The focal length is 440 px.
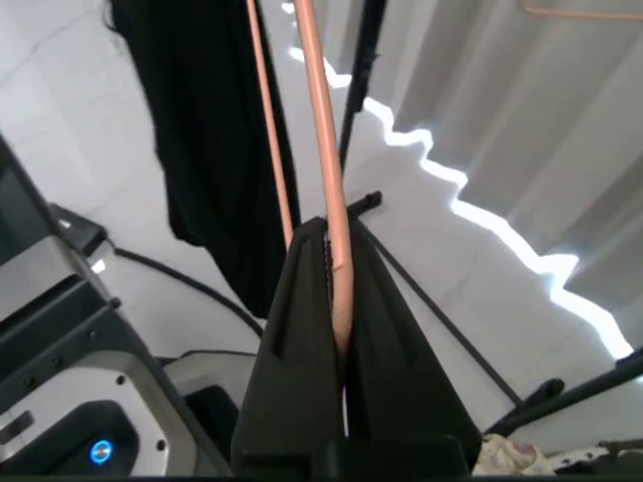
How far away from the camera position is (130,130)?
1.481 metres

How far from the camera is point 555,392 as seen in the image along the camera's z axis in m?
1.102

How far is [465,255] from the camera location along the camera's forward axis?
1.339 metres

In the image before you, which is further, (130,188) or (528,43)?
(130,188)

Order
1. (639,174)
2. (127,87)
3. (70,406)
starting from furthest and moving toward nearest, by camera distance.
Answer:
(127,87)
(639,174)
(70,406)

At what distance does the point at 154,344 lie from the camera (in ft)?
3.564

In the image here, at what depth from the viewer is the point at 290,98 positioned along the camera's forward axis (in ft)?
5.391

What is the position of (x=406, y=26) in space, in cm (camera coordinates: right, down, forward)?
(25.7, -65.7, 133.6)

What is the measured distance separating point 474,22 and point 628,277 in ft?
2.528

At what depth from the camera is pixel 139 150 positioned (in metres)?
1.438

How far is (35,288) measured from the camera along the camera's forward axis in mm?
347

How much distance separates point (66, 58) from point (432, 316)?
1685 millimetres

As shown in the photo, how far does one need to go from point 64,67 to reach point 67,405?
1746mm

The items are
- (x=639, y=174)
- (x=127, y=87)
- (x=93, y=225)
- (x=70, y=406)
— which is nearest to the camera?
(x=70, y=406)

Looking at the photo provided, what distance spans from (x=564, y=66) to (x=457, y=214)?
519 mm

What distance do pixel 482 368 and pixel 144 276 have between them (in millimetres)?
945

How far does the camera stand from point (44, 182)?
132.9 cm

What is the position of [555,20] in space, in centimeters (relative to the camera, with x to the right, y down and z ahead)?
(52.5, -49.7, 100.3)

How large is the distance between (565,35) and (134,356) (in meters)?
1.094

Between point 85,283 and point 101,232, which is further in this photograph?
point 101,232

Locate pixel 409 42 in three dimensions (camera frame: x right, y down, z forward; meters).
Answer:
(0.264, -0.606, 1.334)

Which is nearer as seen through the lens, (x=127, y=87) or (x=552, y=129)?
(x=552, y=129)

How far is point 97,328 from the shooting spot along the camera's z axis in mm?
354
